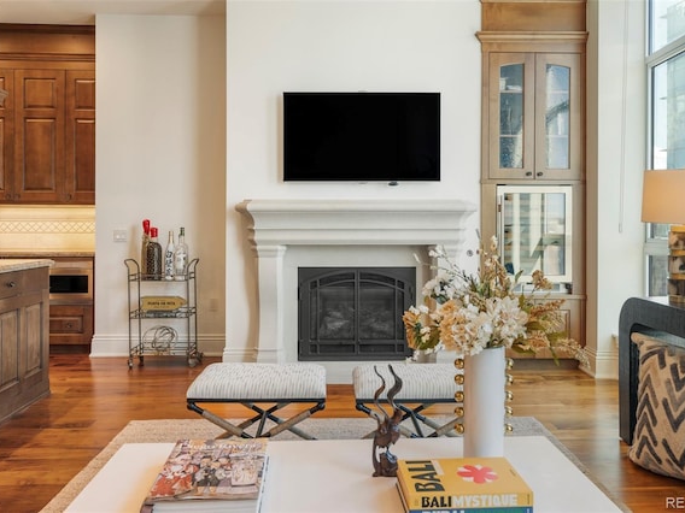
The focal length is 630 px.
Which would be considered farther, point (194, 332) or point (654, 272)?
point (194, 332)

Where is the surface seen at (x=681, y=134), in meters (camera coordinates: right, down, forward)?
(2.22, -0.80, 4.09)

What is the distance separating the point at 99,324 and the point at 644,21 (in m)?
4.93

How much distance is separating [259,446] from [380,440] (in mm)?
363

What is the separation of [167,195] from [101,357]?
147cm

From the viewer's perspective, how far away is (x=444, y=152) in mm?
4798

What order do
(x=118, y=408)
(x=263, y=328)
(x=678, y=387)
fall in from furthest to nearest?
1. (x=263, y=328)
2. (x=118, y=408)
3. (x=678, y=387)

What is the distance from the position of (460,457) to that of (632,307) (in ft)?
5.84

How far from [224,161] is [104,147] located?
1.01 meters

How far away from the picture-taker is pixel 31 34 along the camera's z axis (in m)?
5.59

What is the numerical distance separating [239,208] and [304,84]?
3.49ft

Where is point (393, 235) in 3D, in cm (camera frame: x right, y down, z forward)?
(38, -15, 462)

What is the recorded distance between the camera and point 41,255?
5.41 m

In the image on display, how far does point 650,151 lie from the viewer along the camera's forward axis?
451 centimetres

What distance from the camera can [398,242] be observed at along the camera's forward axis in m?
4.64

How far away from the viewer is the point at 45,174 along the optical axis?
5606 mm

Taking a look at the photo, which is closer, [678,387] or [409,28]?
[678,387]

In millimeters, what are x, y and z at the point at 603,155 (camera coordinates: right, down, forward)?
(1914, -738, 4586)

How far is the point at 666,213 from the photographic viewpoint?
109 inches

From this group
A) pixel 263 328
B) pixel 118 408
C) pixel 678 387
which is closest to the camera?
pixel 678 387

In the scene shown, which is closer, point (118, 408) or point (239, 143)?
point (118, 408)

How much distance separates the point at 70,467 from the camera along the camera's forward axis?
9.64 feet

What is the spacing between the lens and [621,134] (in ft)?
15.0
